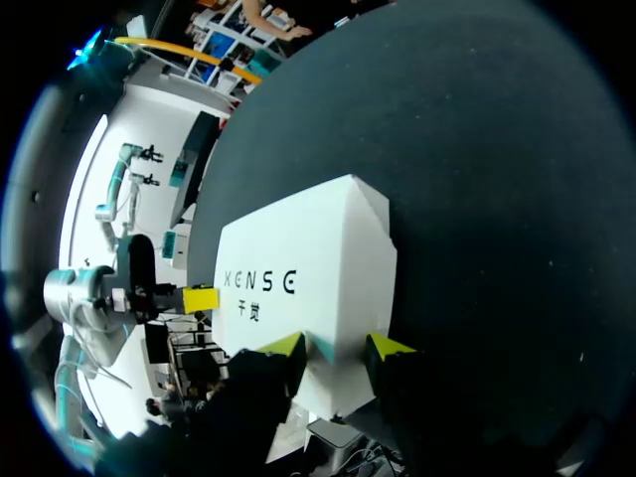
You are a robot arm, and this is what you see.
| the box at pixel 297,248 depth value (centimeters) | 12.8 |
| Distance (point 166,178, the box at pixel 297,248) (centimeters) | 325.6 |
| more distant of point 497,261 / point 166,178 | point 166,178 |
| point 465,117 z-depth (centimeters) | 10.3 |
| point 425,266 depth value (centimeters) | 11.8 |
